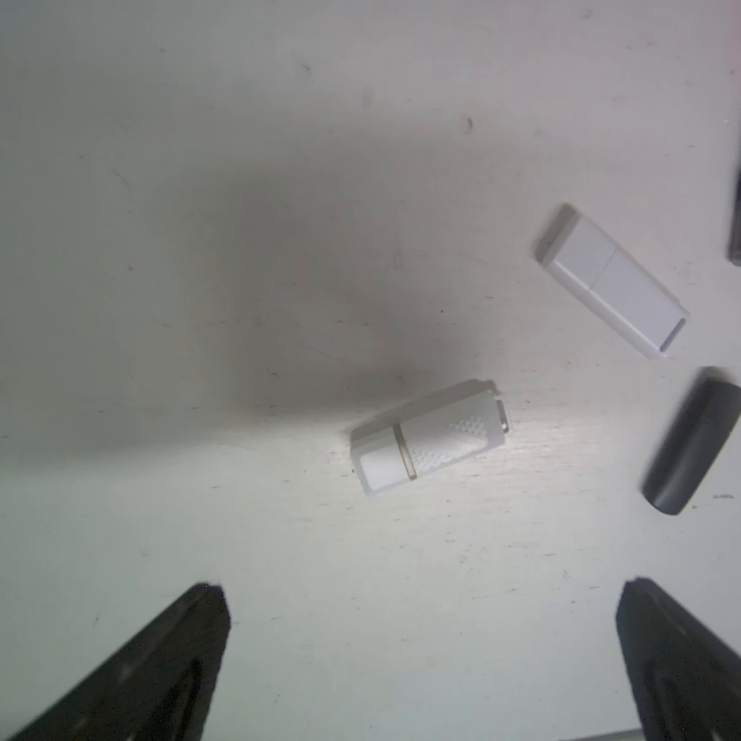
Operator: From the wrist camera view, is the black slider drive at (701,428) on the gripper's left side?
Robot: no
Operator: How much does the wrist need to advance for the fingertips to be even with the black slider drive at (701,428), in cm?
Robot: 6.6 centimetres ahead.
